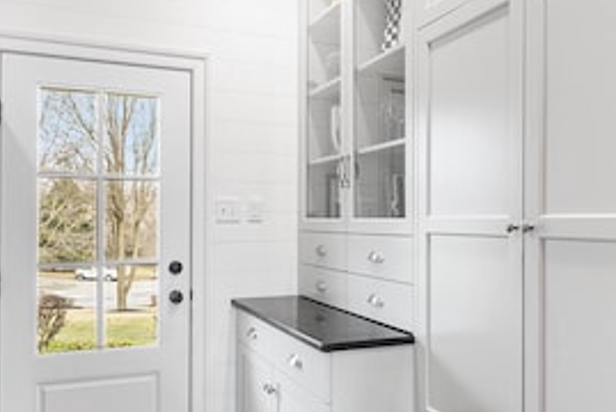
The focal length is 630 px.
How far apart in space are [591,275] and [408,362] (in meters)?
0.86

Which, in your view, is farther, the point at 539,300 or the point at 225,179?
the point at 225,179

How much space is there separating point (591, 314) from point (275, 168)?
210 centimetres

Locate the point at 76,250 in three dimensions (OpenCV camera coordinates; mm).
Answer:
(-1034, 207, 2934)

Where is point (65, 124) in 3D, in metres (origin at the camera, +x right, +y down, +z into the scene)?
(-1.08, -0.36, 2.94)

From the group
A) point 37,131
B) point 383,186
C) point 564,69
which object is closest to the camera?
point 564,69

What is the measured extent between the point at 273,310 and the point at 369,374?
848 mm

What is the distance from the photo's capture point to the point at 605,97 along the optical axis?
134cm

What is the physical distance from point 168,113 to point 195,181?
35 centimetres

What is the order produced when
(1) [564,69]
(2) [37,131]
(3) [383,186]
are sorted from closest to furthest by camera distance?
(1) [564,69]
(3) [383,186]
(2) [37,131]

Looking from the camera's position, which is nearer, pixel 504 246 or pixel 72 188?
pixel 504 246

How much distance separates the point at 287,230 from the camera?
10.8 feet

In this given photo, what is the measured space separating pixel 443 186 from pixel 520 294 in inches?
19.3

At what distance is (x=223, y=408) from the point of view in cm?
313

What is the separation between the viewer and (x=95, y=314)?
295cm

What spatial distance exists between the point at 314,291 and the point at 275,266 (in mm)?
299

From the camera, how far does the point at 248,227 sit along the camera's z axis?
10.5 ft

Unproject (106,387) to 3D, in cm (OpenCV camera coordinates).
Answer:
(-92, 84, 296)

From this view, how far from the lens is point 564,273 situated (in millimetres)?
1451

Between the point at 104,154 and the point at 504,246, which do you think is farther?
the point at 104,154

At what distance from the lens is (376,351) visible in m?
2.05

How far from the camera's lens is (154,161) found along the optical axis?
308 centimetres

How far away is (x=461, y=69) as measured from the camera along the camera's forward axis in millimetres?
1865
